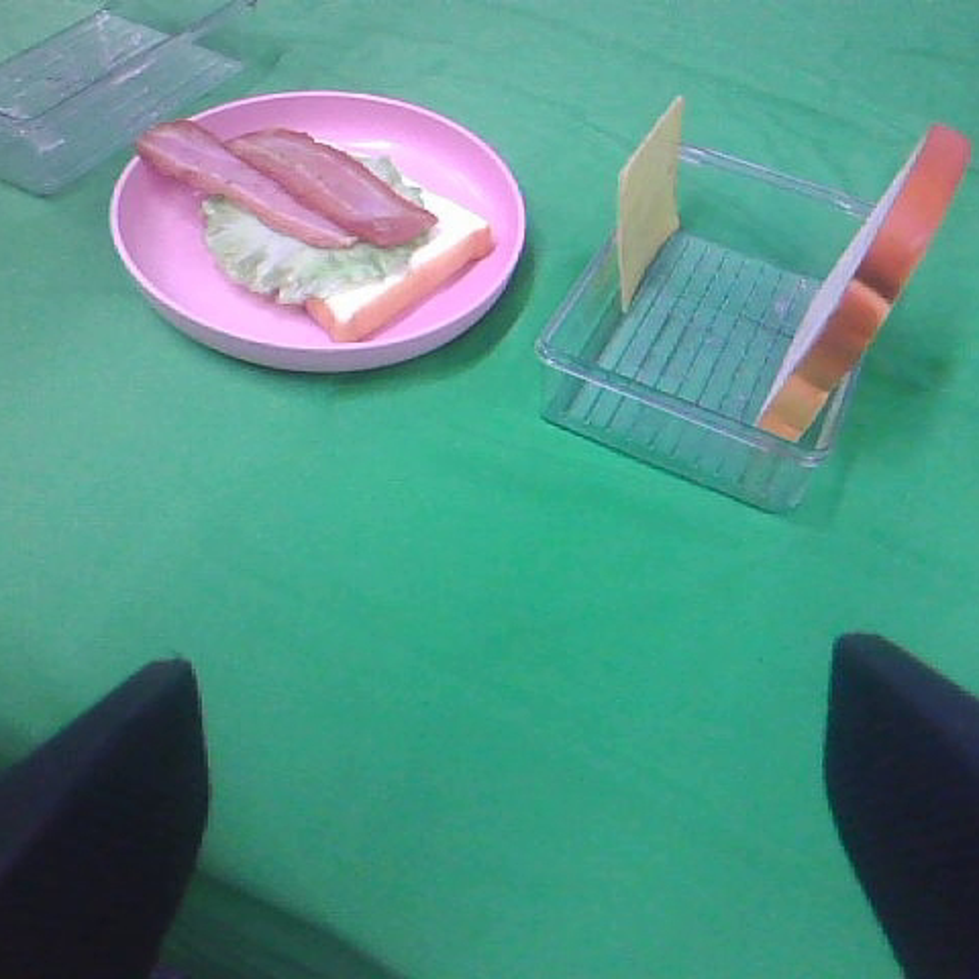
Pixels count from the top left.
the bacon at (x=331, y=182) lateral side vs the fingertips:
Left.
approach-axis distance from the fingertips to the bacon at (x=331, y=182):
44 centimetres.
